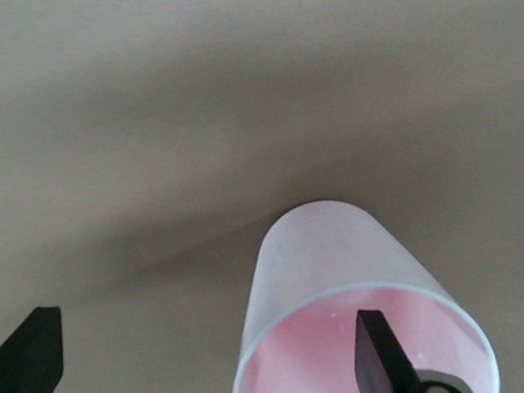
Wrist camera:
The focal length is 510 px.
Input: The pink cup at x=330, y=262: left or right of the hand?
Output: right
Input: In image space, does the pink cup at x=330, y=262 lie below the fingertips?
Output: no
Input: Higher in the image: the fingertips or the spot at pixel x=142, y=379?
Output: the fingertips
